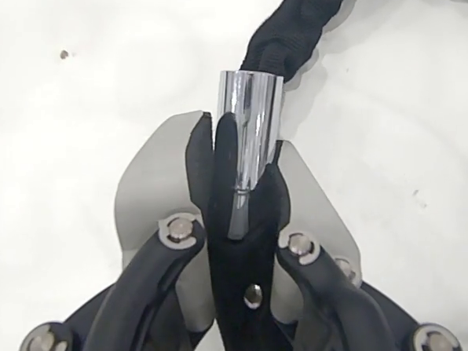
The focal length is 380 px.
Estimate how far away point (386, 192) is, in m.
0.14
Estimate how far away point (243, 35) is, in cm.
17.5
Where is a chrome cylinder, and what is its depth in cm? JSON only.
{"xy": [247, 94], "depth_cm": 11.1}
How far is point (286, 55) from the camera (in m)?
0.14
